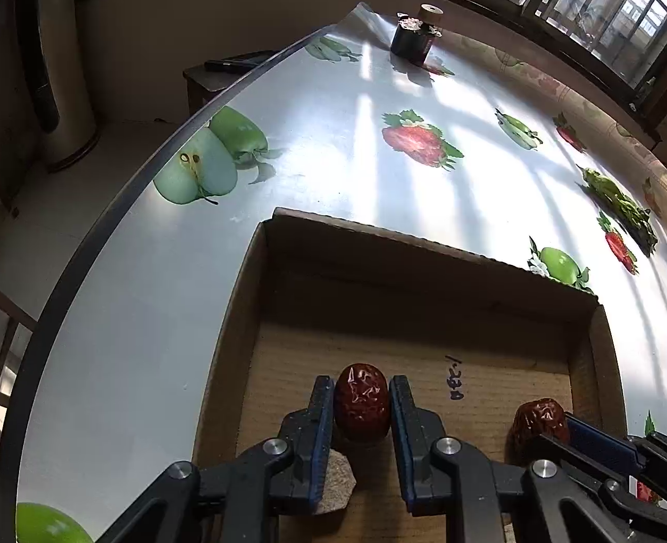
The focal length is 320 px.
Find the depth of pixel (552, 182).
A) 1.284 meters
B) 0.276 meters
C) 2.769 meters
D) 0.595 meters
B)
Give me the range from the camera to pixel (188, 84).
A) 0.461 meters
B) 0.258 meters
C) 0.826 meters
C)
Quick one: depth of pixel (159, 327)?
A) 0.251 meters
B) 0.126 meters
B)
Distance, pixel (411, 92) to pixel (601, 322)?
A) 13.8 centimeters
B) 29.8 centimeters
B)
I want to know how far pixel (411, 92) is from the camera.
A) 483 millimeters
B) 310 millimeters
B)
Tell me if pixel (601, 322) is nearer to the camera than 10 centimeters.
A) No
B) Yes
A)
